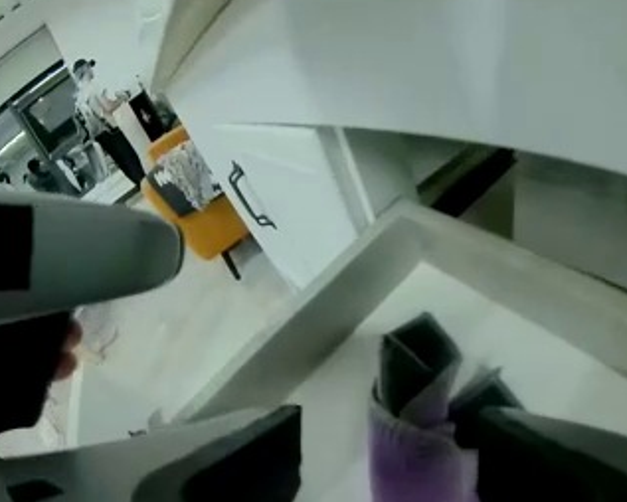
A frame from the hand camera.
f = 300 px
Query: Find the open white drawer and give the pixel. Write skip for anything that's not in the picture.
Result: (345, 273)
